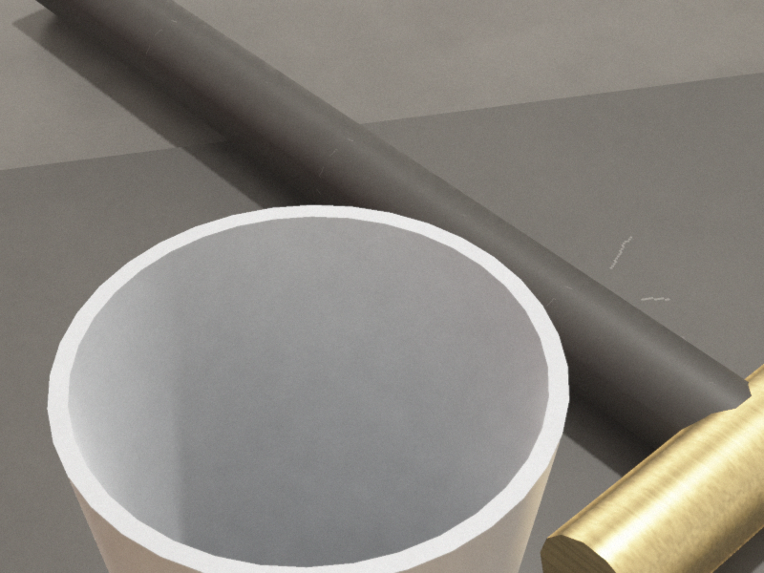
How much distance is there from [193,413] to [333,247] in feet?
0.132

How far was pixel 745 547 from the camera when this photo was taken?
1.056 ft

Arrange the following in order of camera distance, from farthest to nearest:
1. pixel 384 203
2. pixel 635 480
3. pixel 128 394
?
pixel 384 203, pixel 635 480, pixel 128 394

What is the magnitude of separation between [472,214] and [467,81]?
0.099 m

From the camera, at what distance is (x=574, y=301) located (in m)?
0.343

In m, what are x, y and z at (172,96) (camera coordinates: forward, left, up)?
(0.430, 0.062, 0.056)

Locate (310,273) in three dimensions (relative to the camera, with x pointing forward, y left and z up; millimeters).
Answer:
(257, 13, 2)

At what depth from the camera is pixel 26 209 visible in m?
0.406

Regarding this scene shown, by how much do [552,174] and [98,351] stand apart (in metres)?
0.211

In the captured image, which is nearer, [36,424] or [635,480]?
[635,480]

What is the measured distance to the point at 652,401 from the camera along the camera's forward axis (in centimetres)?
32.7

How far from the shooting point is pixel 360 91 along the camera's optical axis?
0.449 metres

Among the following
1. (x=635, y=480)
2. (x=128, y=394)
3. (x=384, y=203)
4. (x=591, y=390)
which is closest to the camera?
(x=128, y=394)

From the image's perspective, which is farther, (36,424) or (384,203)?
(384,203)

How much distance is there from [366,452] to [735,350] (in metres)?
0.127

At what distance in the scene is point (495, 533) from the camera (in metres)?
0.204

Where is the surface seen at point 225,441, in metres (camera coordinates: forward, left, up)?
(0.272, 0.029, -0.029)

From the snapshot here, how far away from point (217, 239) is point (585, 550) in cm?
10.1

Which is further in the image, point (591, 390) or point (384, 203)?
point (384, 203)

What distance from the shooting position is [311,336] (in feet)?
0.869

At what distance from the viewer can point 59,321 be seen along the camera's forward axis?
374mm

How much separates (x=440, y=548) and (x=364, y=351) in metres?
0.072

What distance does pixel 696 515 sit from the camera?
29.8 centimetres
